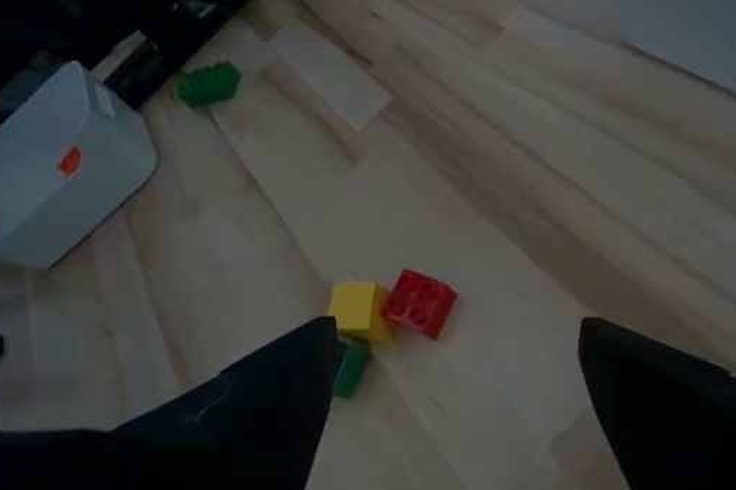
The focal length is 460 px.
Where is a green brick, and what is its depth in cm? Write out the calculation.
Pixel: (209, 83)
Opposite edges: (179, 95), (241, 75)
Apparent span = √((241 - 179)² + (95 - 75)²) = 65 px
Actual span ≈ 7.2 cm
Depth = focal length · actual span / apparent span = 460 · 7.2 / 65 = 51.0 cm
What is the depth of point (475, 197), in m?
0.308
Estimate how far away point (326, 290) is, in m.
0.329
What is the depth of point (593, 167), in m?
0.282
